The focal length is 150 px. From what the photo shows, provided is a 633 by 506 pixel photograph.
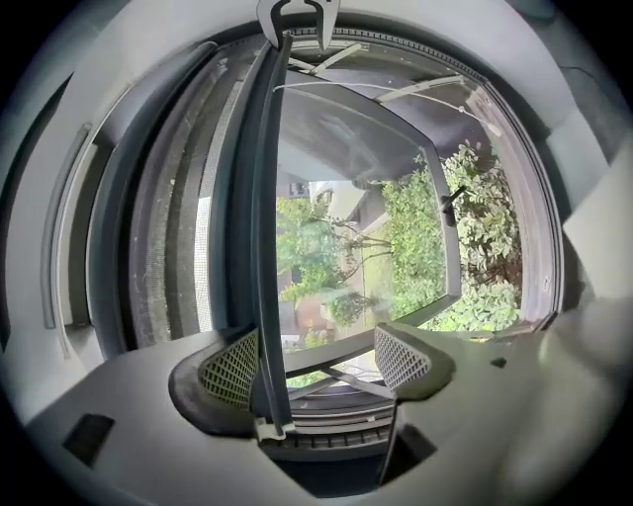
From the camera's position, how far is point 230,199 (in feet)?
0.300

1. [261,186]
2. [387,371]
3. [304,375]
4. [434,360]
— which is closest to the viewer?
[434,360]

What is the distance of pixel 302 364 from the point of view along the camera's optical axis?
198mm

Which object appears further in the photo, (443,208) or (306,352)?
(443,208)

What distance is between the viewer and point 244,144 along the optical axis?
0.314ft

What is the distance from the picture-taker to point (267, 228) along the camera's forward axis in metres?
0.096

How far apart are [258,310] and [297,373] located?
0.171m

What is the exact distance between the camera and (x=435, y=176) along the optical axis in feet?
1.569

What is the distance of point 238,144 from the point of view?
0.311 ft

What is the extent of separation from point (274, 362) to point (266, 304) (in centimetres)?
4.0

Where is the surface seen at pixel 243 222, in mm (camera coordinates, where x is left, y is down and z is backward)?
(49, -20, -92)

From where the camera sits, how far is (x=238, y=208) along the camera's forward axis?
0.093 meters

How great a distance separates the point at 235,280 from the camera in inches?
3.41

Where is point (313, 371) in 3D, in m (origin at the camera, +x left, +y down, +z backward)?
(0.007, 0.181, -0.193)

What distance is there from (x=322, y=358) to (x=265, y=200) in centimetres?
24.2

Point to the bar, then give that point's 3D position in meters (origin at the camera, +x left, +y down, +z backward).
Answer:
(262, 247), at (0.036, -0.003, -0.093)

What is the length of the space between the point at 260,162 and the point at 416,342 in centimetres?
14.3

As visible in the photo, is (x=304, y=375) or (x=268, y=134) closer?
(x=268, y=134)
